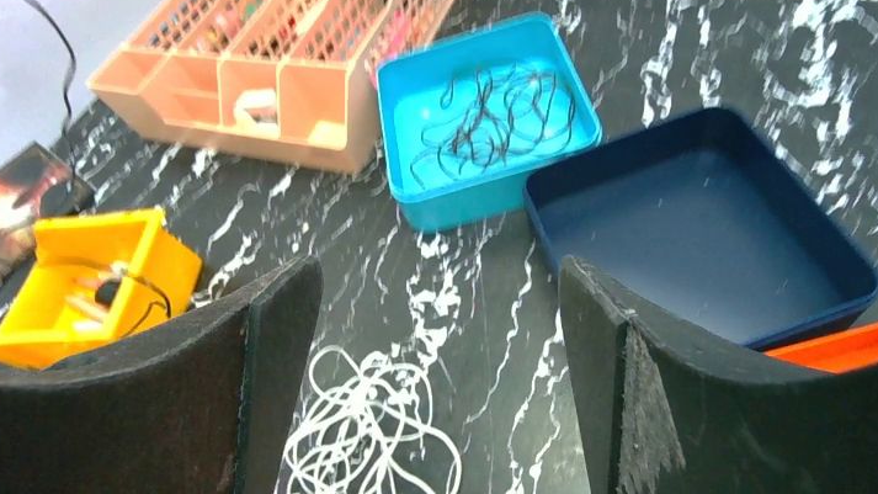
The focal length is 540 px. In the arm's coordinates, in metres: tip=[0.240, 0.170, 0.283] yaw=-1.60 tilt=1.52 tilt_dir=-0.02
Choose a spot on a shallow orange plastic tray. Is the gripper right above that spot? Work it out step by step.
Shallow orange plastic tray: at (874, 343)
Going straight down, the gripper lands at: (546, 463)
Gap right in the image ≈ 0.212 m
Gap up in the image ≈ 0.049 m
Image right, in the arm's axes = (cos(yaw), sin(yaw)) = (cos(-1.60), sin(-1.60)) = (-0.029, -1.000)
Image up, in the arm's axes = (-sin(yaw), cos(yaw)) = (1.000, -0.029)
Move = gap right × image right + gap up × image up = 0.212 × (-0.029, -1.000) + 0.049 × (1.000, -0.029) = (0.043, -0.213) m
Goal = tip + move = (0.240, 0.170) + (0.043, -0.213) = (0.283, -0.043) m
Distance to move = √(0.043² + (-0.213)²) = 0.217 m
Lined up (within 0.02 m)? 0.217 ≥ 0.02, so no
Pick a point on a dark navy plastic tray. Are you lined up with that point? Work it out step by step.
Dark navy plastic tray: at (679, 205)
Going straight down, the gripper lands at: (546, 463)
Gap right in the image ≈ 0.131 m
Gap up in the image ≈ 0.189 m
Image right, in the arm's axes = (cos(yaw), sin(yaw)) = (cos(-1.60), sin(-1.60)) = (-0.029, -1.000)
Image up, in the arm's axes = (-sin(yaw), cos(yaw)) = (1.000, -0.029)
Move = gap right × image right + gap up × image up = 0.131 × (-0.029, -1.000) + 0.189 × (1.000, -0.029) = (0.185, -0.136) m
Goal = tip + move = (0.240, 0.170) + (0.185, -0.136) = (0.425, 0.034) m
Distance to move = √(0.185² + (-0.136)²) = 0.230 m
Lined up (within 0.02 m)? 0.230 ≥ 0.02, so no
